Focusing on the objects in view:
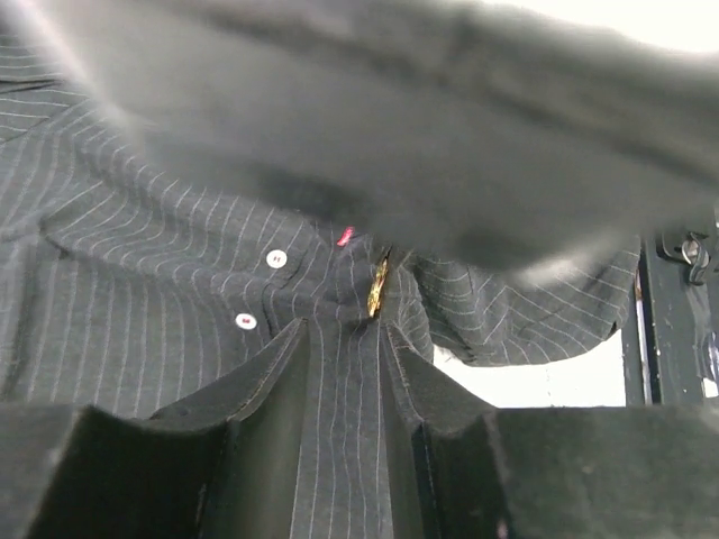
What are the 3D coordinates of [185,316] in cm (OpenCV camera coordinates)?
(-11.6, 2.7, 28.9)

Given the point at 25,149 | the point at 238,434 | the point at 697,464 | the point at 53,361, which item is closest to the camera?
the point at 697,464

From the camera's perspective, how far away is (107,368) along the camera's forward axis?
0.270m

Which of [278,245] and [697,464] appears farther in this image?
[278,245]

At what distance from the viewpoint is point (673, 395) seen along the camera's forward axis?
370 millimetres

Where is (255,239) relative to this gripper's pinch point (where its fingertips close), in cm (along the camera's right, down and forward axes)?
(-6.4, -4.2, 14.2)

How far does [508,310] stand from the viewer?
0.986 ft

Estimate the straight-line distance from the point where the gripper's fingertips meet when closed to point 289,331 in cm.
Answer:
2.3

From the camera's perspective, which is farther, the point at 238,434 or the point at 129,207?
the point at 129,207

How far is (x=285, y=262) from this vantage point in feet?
0.955

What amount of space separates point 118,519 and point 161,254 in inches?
10.95

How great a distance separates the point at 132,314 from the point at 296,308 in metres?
0.110

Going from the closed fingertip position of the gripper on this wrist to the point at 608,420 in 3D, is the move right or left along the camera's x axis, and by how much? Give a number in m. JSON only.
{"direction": "right", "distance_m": 0.025}

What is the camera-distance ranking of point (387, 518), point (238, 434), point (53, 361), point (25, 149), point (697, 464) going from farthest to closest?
point (25, 149), point (53, 361), point (387, 518), point (238, 434), point (697, 464)

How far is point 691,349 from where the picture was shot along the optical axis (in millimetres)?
392

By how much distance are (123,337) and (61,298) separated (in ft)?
0.152

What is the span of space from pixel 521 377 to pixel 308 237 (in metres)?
0.197

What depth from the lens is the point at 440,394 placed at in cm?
8.4

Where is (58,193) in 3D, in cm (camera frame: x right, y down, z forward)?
(-20.8, -5.6, 29.8)

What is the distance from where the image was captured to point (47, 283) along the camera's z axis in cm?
27.7

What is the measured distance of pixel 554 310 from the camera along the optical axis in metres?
0.302

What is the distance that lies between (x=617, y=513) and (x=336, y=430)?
234 millimetres

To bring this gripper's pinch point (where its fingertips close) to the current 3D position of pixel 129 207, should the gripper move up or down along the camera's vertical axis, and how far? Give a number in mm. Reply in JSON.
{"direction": "up", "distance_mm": 66}

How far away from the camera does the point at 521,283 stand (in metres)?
0.309

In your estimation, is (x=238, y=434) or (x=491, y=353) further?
(x=491, y=353)

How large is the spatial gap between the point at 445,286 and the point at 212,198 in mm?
164

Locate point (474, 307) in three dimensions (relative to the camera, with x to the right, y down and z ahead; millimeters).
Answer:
(69, 20, 270)
